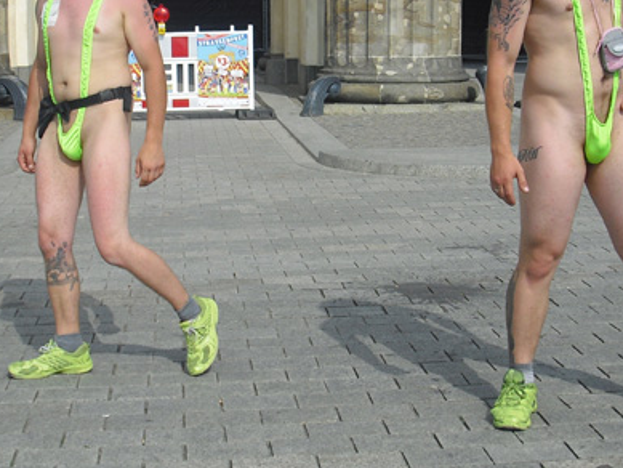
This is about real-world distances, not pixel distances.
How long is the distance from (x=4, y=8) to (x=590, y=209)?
10.1m

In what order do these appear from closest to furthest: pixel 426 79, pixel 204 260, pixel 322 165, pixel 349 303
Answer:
pixel 349 303
pixel 204 260
pixel 322 165
pixel 426 79

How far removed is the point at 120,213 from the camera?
5.47 m

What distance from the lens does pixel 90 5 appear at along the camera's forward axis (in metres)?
5.53

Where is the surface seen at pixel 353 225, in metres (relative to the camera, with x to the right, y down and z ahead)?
(0.28, -0.06, 9.52)

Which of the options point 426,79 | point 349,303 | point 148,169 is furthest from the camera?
point 426,79

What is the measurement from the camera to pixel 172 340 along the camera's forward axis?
20.6 ft

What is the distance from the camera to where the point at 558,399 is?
17.0 ft

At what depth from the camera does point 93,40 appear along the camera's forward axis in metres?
5.49

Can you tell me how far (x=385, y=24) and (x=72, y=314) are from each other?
40.9ft

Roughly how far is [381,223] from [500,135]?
4.88m

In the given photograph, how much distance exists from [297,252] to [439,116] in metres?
9.08

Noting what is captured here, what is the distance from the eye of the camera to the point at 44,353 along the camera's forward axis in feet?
18.4

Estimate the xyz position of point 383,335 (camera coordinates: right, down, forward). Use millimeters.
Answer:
(317, 445, 6245)

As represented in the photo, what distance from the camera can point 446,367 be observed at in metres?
5.67

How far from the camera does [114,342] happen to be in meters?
6.24

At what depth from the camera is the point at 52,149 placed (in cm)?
554

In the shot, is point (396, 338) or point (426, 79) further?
point (426, 79)

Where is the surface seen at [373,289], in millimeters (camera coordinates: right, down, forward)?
(322, 283, 7304)

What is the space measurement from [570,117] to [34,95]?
7.19ft

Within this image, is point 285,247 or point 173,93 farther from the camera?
point 173,93

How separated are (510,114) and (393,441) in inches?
45.1

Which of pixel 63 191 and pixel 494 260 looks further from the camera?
pixel 494 260
